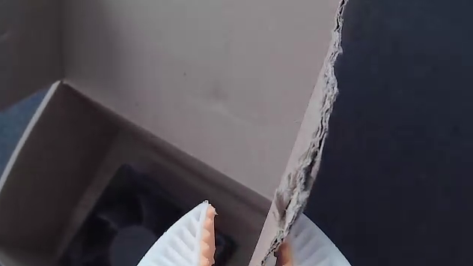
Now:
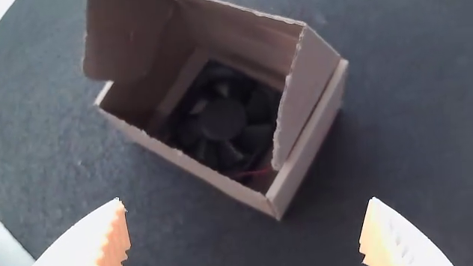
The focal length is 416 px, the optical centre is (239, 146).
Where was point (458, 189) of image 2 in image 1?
out of view
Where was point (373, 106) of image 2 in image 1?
[357, 199]
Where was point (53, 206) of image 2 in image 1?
out of view
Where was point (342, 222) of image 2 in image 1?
out of view
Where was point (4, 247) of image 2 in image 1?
out of view
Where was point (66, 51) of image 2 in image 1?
out of view
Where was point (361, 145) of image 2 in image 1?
hidden
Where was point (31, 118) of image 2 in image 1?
out of view
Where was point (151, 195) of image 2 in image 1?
out of view
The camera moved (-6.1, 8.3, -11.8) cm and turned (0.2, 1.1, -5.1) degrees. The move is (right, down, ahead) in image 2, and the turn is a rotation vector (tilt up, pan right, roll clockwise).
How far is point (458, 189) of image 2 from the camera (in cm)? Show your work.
Same point in image 1: out of view, so can't triangulate
Depth ≈ 34.7 cm
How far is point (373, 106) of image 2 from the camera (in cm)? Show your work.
Same point in image 1: (357, 199)
Lens distortion: too large to triangulate
Depth ≈ 39.0 cm
